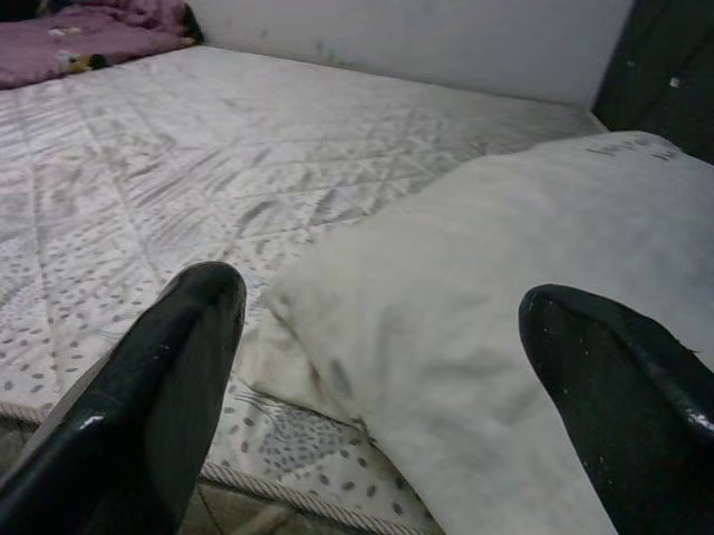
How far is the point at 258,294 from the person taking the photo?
46.4cm

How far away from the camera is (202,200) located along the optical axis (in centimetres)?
61.1

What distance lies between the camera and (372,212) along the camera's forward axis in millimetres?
645

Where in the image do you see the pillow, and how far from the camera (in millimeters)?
(502, 279), 286 millimeters

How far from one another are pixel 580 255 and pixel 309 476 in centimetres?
23.9

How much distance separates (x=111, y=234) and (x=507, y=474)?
0.49 meters

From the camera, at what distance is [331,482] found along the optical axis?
0.31 meters

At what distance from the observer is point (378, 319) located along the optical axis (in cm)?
29.6

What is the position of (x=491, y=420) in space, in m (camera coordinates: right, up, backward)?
(0.071, -0.082, -0.241)

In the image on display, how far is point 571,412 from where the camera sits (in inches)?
3.33

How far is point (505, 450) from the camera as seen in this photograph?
0.759 ft

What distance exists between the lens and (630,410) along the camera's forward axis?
6.8 centimetres

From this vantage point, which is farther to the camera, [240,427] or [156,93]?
[156,93]

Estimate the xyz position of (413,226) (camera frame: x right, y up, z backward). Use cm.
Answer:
(4.2, 3.2, -34.8)

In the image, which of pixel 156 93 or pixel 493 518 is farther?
pixel 156 93

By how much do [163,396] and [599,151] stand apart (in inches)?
20.07

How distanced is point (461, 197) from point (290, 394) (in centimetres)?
21.1

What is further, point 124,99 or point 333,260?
point 124,99
